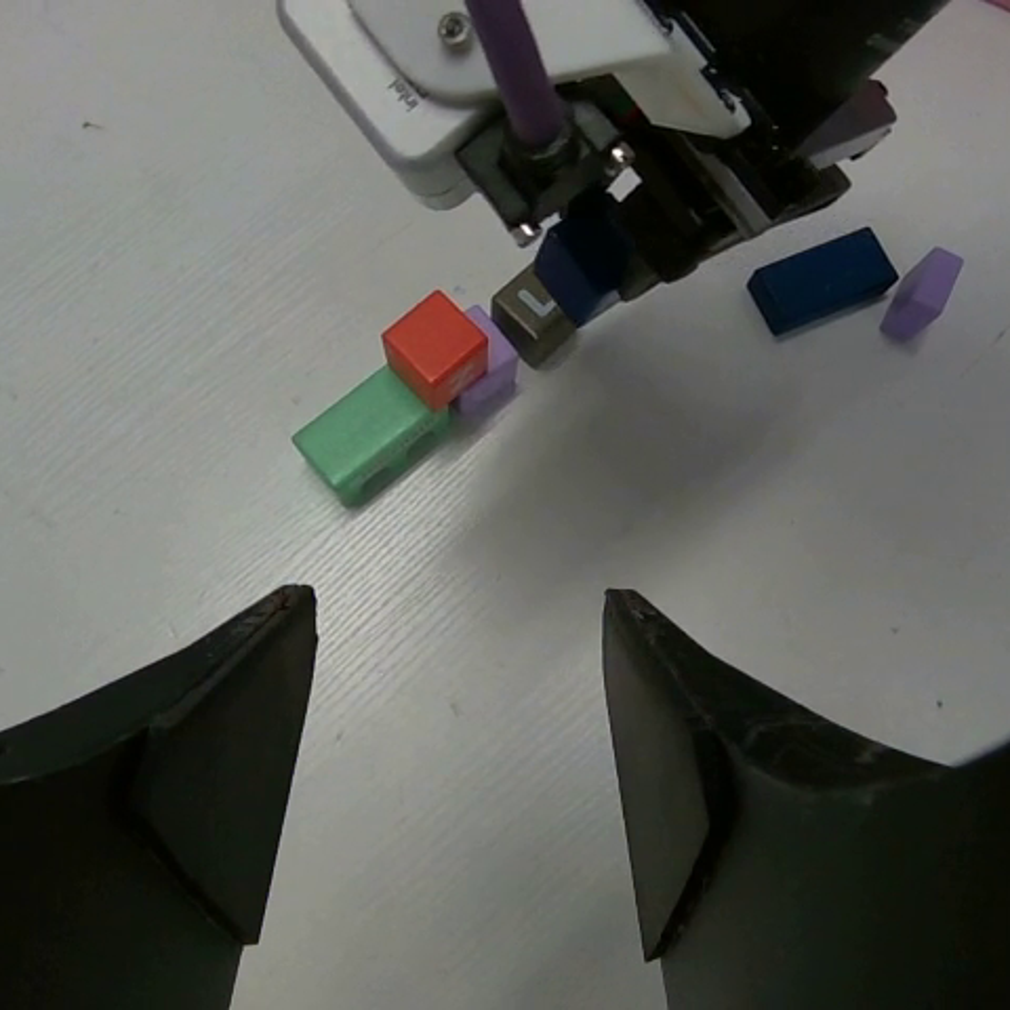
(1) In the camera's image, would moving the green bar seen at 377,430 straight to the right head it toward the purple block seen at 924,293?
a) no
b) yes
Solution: b
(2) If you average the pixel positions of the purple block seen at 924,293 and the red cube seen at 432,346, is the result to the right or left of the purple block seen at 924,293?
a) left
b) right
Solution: a
